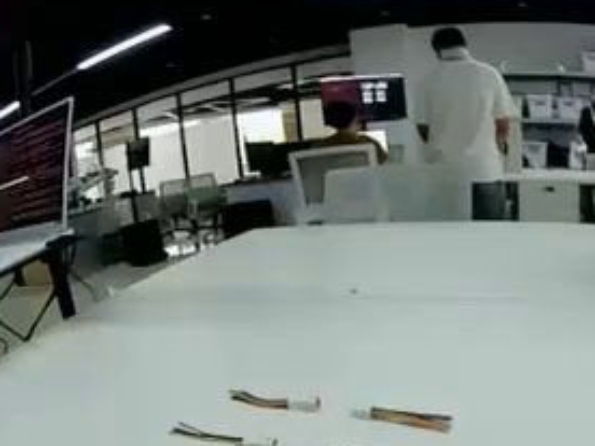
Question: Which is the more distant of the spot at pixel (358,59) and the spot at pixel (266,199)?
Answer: the spot at pixel (358,59)

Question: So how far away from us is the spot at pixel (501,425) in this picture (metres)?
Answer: 0.30 meters

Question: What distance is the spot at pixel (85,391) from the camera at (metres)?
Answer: 0.45 meters

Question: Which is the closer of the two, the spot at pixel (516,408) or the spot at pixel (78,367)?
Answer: the spot at pixel (516,408)

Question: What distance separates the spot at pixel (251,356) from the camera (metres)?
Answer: 0.49 meters

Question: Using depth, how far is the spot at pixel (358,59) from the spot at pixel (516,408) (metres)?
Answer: 5.94 meters

